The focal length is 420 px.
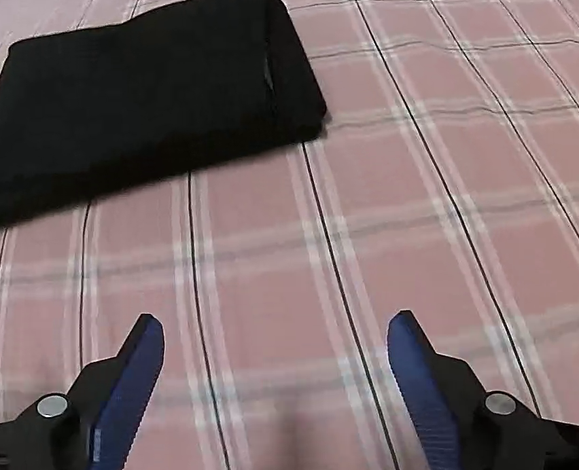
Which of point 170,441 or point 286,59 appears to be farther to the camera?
point 286,59

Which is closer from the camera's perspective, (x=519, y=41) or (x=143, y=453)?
(x=143, y=453)

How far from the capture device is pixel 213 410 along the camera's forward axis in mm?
192

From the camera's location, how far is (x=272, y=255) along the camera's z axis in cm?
23.1

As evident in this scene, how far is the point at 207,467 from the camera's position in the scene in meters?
0.177

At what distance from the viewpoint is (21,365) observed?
21.5 cm

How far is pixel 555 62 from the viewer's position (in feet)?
0.825

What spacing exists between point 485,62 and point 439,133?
0.079 meters

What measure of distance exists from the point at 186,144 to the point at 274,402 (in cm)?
15.7

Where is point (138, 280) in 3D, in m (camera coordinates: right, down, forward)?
(-0.088, 0.027, 0.237)

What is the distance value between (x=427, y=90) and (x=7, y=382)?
33.4 centimetres

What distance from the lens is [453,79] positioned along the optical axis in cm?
25.9

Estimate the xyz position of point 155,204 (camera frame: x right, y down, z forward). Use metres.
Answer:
(-0.085, -0.019, 0.261)

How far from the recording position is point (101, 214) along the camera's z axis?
0.867ft

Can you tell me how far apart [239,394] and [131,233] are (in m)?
0.123

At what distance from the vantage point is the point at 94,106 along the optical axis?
27.5cm

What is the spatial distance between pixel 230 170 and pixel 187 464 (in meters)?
0.174

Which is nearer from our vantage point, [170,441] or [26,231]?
[170,441]

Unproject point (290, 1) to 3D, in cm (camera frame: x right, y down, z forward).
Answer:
(0.2, -20.4, 32.9)

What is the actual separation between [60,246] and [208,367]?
5.49 inches

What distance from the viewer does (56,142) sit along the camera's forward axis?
10.27 inches
